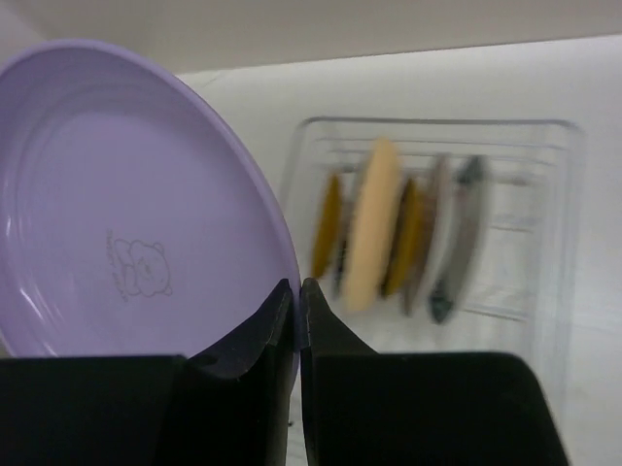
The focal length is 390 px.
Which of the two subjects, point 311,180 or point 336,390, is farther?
point 311,180

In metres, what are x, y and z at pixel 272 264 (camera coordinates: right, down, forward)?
(-0.016, 0.012, 0.158)

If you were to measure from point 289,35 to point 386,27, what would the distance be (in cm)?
16.5

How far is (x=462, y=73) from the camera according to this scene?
546 mm

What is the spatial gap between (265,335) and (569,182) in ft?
1.624

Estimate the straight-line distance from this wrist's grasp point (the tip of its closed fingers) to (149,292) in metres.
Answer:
0.083

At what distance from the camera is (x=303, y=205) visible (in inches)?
22.43

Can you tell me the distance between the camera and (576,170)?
1.501ft

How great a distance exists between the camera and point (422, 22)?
1.814 ft

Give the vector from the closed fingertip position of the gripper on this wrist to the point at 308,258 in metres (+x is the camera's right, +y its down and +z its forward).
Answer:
(-0.001, 0.013, 0.392)

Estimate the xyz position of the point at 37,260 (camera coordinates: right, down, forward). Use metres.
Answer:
(-0.150, 0.014, 0.207)

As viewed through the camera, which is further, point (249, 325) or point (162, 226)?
point (162, 226)

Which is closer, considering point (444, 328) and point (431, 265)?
point (431, 265)

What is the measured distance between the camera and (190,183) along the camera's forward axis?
167 mm

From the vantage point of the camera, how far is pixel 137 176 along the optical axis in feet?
0.572

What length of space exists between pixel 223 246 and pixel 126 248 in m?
0.054

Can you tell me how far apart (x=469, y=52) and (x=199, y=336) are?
55.9 centimetres

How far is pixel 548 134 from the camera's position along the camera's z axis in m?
0.481

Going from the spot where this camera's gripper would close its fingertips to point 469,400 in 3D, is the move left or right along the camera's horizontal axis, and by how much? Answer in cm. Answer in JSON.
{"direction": "right", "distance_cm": 1.8}

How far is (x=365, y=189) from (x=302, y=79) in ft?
1.394

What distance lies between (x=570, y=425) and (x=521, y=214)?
0.768 ft

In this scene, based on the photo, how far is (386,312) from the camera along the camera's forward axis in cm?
48.5

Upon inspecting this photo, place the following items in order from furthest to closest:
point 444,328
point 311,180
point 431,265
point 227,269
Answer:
point 311,180, point 444,328, point 431,265, point 227,269

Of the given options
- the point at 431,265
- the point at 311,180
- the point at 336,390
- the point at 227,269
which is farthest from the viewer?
the point at 311,180

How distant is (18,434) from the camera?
0.030 meters

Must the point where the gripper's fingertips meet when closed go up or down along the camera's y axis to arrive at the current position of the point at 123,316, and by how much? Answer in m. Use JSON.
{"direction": "down", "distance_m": 0.022}

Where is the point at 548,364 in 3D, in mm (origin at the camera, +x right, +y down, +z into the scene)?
(255, 140, 411)
